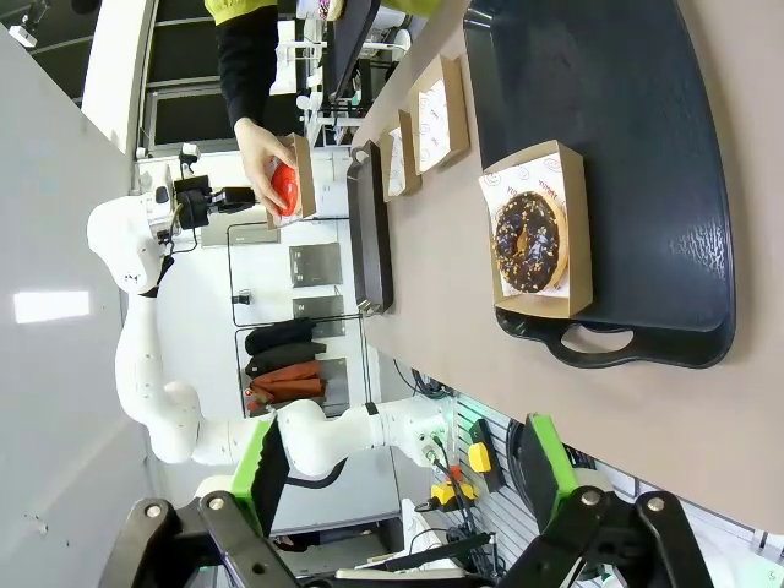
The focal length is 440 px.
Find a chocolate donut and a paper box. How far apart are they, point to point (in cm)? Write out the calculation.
Chocolate donut: pixel (532, 250), depth ≈ 38.1 cm
Paper box: pixel (401, 180), depth ≈ 78.0 cm
Gap in the image plane ≈ 20.5 cm
Depth gap = 78.0 - 38.1 = 39.9 cm
Distance = sqrt(gap in the image plane^2 + depth gap^2) = sqrt(20.5^2 + 39.9^2) = 44.9 cm
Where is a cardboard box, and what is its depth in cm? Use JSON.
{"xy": [439, 80], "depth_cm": 56.4}
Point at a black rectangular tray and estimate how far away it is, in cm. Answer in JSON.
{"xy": [597, 76], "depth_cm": 30.5}
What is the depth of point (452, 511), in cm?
95.6
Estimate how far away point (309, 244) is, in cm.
426.2
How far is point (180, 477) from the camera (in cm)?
377.2
